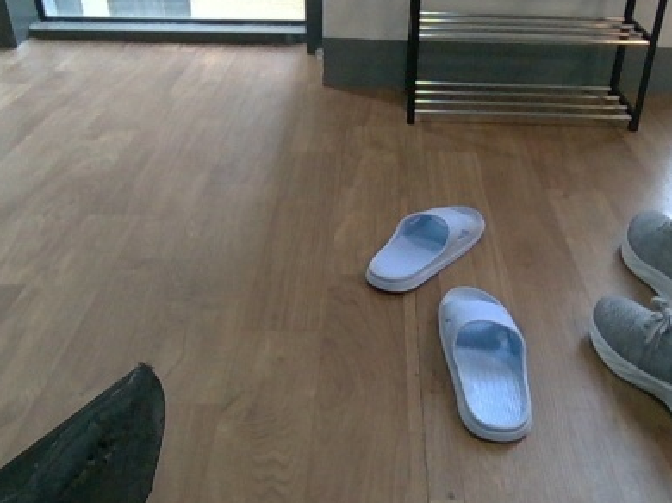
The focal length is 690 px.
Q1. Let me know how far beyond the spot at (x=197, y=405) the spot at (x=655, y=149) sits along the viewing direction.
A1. approximately 21.5 inches

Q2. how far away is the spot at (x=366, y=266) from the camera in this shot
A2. approximately 39.5 inches

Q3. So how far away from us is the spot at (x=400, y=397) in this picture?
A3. approximately 31.0 inches

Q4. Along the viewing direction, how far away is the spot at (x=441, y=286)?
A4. approximately 37.5 inches

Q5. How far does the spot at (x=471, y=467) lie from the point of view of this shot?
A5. approximately 27.8 inches

